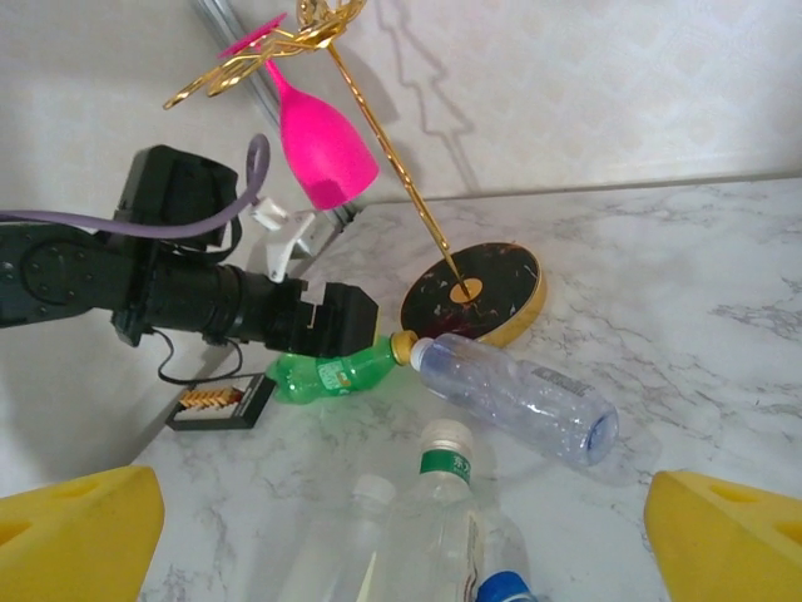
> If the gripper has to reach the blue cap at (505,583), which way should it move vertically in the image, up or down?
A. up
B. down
B
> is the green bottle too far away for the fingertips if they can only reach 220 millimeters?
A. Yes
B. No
A
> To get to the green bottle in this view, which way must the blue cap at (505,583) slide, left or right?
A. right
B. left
B
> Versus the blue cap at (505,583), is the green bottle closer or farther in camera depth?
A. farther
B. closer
A
